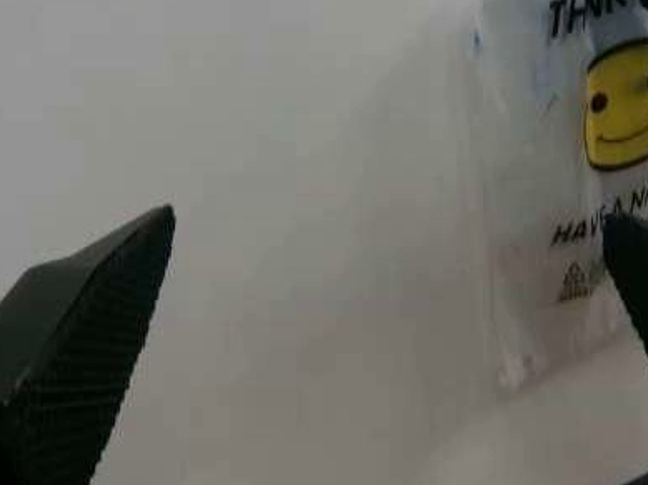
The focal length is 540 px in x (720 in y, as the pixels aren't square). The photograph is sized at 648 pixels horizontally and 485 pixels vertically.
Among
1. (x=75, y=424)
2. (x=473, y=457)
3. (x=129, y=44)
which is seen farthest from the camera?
(x=473, y=457)

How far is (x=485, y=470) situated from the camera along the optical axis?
1.998 ft

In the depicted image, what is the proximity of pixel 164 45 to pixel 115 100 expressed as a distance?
53 mm

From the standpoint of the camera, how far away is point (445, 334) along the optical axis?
556 mm

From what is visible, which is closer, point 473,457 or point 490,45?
point 490,45

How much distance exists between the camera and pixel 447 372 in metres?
0.568

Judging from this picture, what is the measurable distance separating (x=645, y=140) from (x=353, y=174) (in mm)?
283

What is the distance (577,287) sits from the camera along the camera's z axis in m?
0.530

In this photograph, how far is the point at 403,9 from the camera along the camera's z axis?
467 mm

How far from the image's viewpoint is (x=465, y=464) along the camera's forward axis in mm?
601

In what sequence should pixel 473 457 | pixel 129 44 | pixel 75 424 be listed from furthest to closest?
pixel 473 457 > pixel 129 44 > pixel 75 424

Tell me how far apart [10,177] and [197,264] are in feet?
0.526

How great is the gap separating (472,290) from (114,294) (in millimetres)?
488

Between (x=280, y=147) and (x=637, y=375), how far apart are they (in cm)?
45.5

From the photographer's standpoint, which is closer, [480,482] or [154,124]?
[154,124]

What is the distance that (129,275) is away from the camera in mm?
104

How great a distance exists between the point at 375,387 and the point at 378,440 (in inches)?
1.94

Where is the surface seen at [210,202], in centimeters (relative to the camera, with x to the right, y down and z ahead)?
(-10.1, -2.7, 48.5)

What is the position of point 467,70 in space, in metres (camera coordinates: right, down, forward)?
(0.132, -0.118, 0.489)

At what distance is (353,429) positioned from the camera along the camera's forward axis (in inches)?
22.36

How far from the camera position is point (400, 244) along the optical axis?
0.522 meters

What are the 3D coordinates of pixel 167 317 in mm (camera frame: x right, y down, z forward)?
(-144, 52, 506)

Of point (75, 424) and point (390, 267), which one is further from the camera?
point (390, 267)
